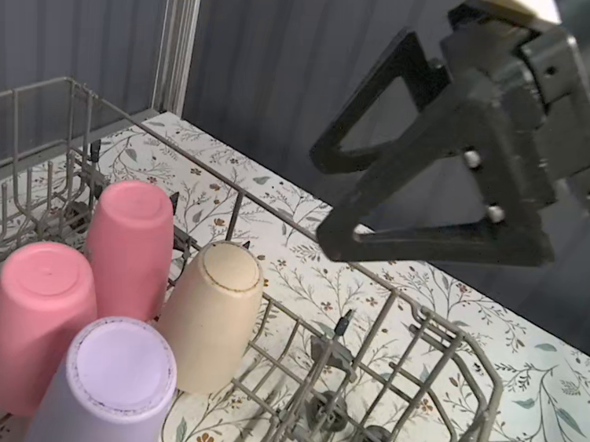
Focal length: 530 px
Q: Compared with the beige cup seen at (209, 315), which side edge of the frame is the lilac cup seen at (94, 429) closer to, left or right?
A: Left.
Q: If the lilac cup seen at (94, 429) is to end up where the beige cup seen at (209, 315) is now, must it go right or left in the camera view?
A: Right.
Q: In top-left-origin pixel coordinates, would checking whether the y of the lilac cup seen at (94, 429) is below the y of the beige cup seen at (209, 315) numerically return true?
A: No.
